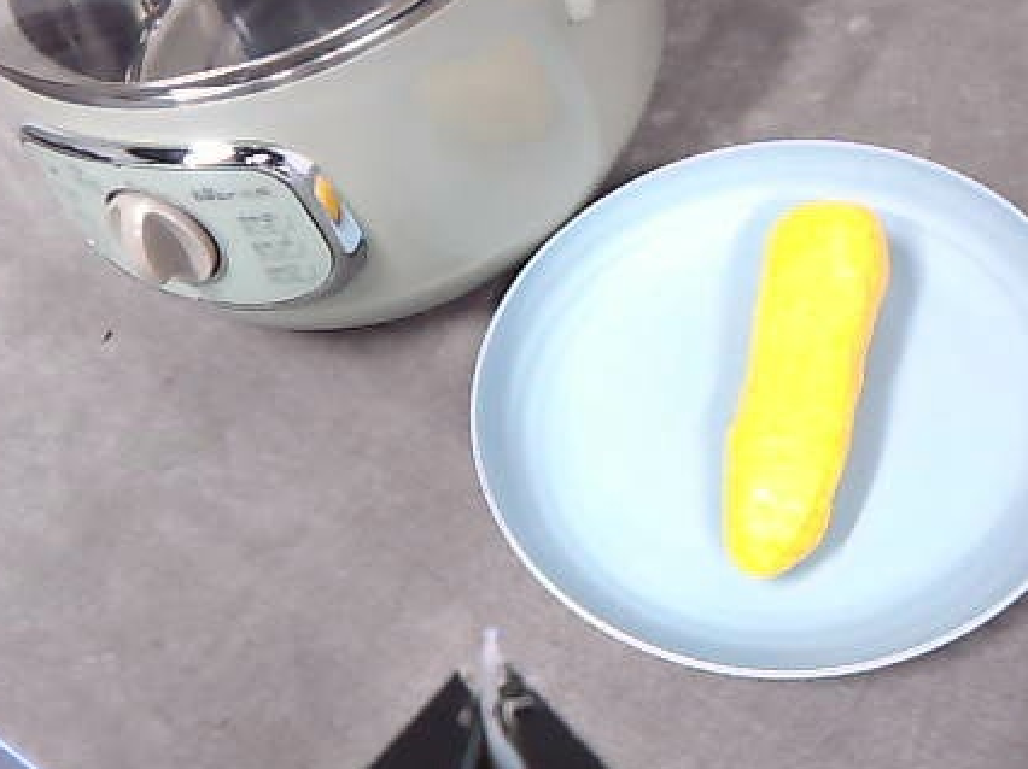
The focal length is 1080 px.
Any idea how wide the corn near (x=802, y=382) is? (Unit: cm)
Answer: 4 centimeters
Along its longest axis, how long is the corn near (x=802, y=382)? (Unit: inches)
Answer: 5 inches
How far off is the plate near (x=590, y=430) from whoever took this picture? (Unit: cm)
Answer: 38 centimeters
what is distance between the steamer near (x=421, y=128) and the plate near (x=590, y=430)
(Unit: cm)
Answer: 12 centimeters
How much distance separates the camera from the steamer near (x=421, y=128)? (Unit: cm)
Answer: 34 centimeters
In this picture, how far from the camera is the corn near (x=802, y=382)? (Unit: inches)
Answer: 13 inches
